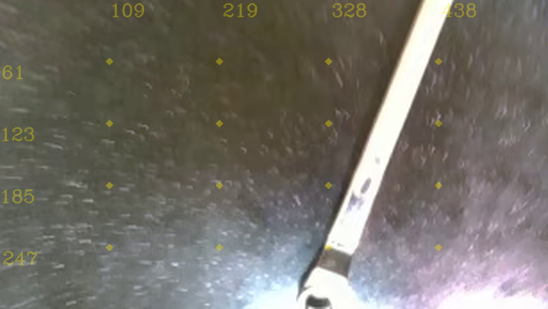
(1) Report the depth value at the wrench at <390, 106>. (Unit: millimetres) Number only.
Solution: 255
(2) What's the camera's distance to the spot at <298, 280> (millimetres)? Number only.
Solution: 259
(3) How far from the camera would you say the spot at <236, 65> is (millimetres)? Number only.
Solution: 267
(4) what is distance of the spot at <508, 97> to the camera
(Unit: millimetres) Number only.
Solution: 252
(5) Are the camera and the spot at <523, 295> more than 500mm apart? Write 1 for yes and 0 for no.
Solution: 0
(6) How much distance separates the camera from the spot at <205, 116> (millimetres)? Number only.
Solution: 268
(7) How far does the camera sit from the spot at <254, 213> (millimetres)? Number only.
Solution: 263
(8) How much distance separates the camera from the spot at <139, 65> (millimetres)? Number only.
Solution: 272
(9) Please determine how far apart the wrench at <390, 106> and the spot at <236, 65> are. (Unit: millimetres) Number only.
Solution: 71
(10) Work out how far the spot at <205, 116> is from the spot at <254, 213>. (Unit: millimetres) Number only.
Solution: 48
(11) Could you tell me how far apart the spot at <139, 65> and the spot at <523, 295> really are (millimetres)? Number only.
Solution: 202
